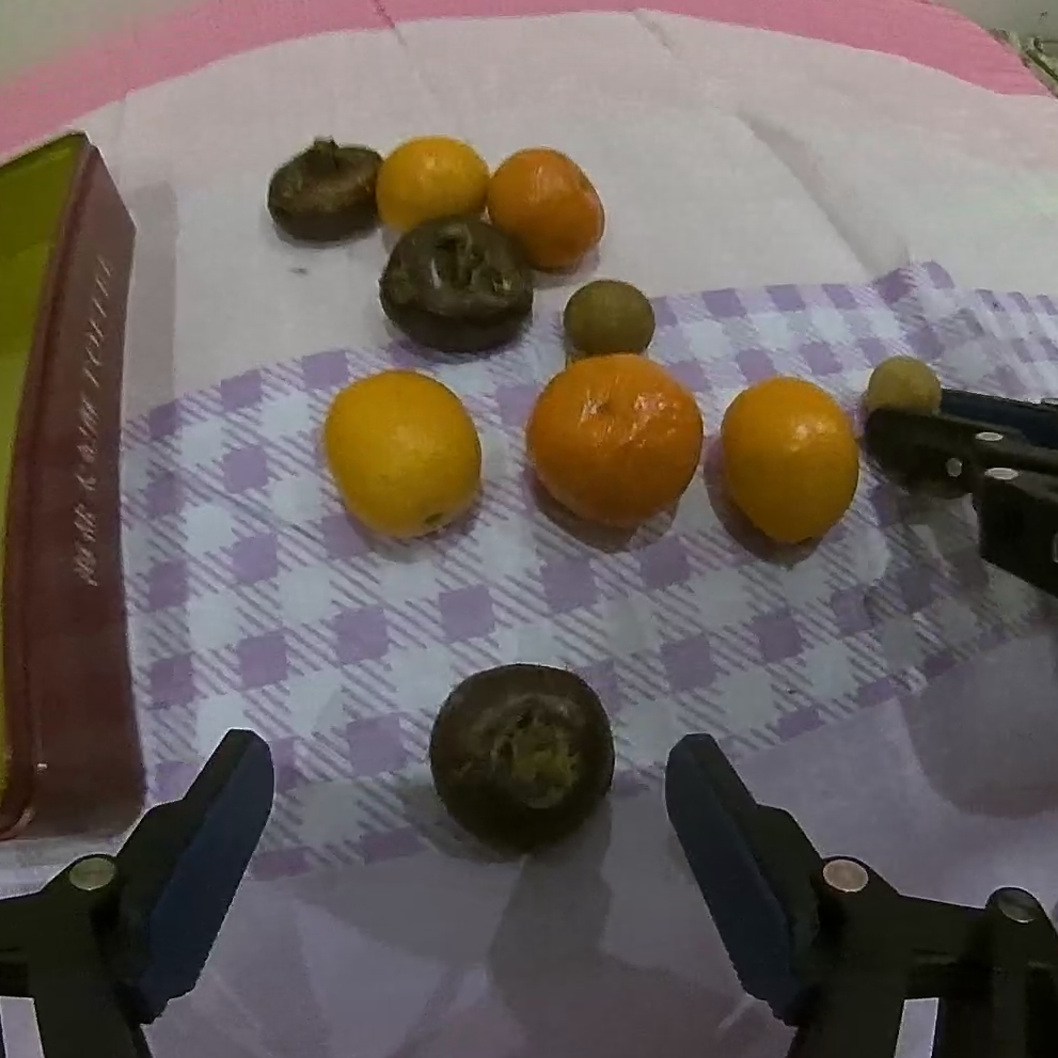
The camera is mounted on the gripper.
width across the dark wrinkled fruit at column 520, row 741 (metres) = 0.039
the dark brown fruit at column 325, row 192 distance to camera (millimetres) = 200
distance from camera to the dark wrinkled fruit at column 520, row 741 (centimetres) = 13.3
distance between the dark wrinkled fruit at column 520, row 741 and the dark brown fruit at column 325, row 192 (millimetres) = 190
